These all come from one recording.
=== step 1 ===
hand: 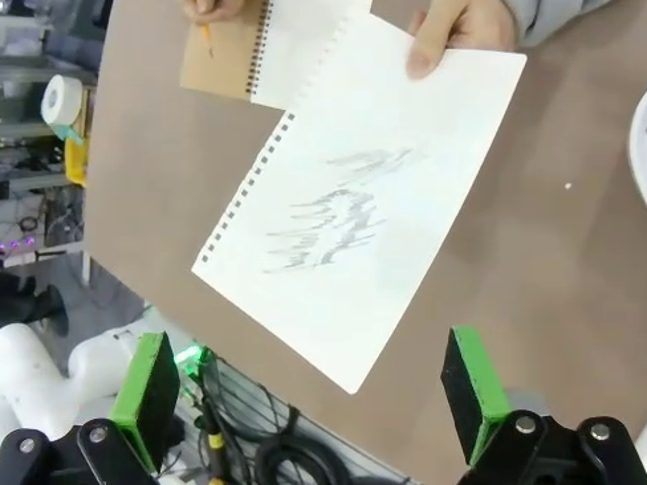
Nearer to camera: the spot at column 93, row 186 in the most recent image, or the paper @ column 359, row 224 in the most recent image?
the paper @ column 359, row 224 in the most recent image
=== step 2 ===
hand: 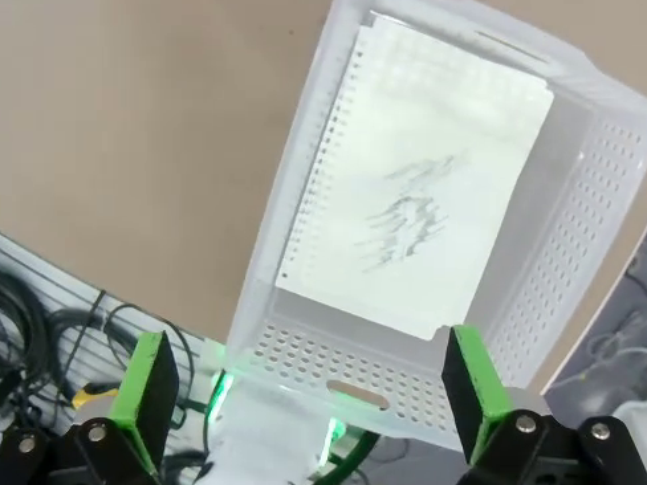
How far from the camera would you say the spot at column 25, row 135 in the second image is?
approximately 0.391 m
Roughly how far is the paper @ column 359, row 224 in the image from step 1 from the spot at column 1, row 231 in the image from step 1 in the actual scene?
approximately 3.078 m
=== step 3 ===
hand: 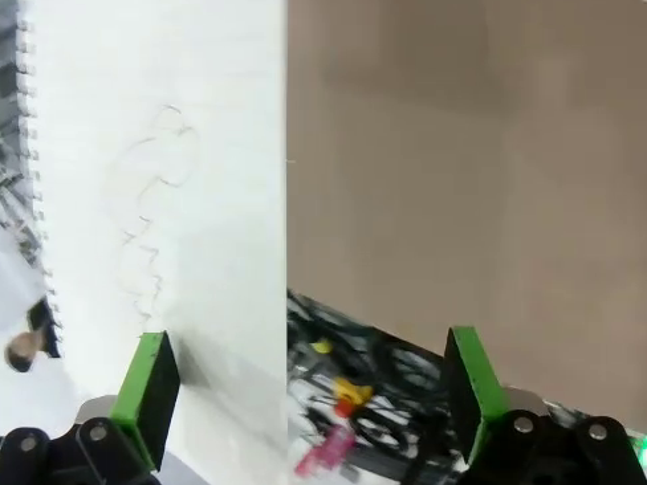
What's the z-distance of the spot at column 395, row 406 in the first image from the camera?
approximately 0.531 m
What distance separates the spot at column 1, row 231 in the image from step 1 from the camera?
approximately 2.572 m
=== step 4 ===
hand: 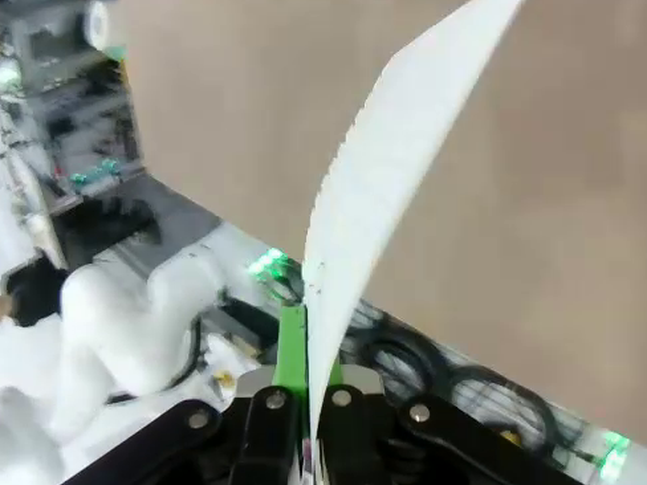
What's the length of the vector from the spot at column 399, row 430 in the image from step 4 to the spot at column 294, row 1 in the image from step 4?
approximately 0.450 m
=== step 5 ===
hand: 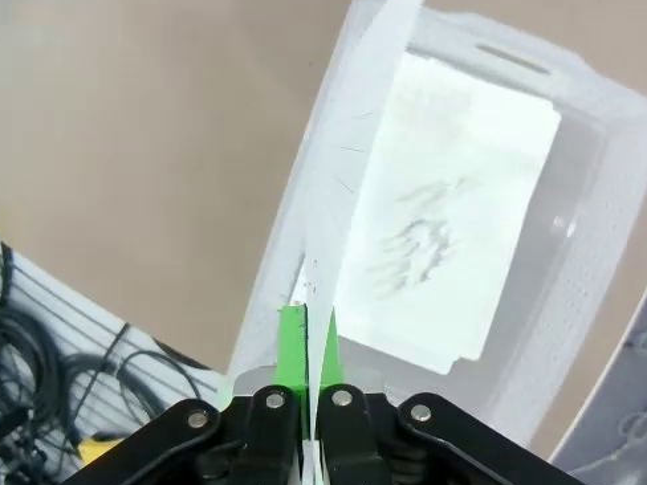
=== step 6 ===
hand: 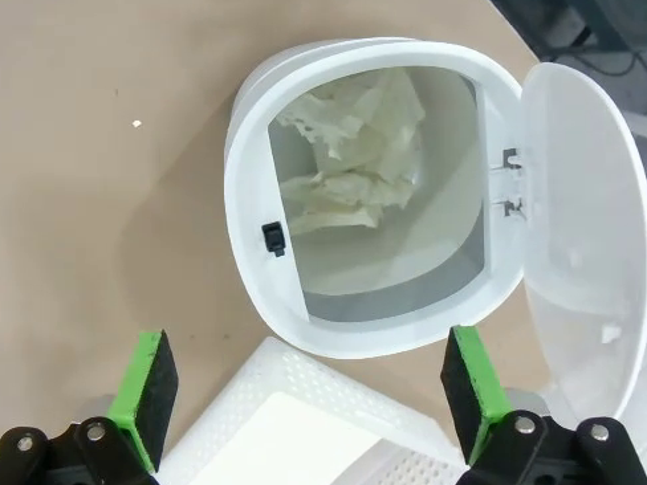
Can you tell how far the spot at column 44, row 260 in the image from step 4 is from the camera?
approximately 2.434 m
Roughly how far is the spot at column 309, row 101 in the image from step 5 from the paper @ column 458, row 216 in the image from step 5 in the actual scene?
approximately 0.145 m
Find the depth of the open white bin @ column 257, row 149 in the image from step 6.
approximately 0.172 m
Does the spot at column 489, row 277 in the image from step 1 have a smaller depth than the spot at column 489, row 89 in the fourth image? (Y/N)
N
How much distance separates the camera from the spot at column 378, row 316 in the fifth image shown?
approximately 0.375 m
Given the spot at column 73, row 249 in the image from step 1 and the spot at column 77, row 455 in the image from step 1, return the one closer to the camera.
the spot at column 77, row 455 in the image from step 1
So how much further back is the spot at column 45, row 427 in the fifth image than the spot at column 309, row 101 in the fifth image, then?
approximately 0.284 m
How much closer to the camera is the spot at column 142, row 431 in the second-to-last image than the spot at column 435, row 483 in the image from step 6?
0.289 m
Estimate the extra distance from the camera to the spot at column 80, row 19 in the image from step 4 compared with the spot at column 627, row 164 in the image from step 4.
approximately 1.793 m
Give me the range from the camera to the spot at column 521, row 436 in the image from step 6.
approximately 0.089 m
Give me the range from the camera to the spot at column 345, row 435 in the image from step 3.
approximately 1.115 m
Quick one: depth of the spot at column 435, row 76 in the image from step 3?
approximately 0.289 m
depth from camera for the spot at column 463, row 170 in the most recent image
approximately 0.251 m
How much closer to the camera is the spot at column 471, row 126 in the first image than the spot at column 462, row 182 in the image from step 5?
0.081 m
